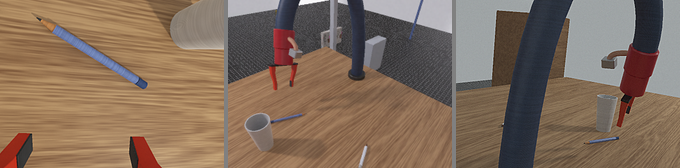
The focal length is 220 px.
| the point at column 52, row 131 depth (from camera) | 8.8 inches |
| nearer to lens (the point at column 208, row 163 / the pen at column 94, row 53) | the pen at column 94, row 53 |
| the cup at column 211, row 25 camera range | 8.2 inches |
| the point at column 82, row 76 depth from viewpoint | 9.2 inches |
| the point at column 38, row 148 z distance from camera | 8.7 inches |
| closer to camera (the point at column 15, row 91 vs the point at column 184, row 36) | the point at column 15, row 91 |
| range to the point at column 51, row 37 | 8.6 inches |
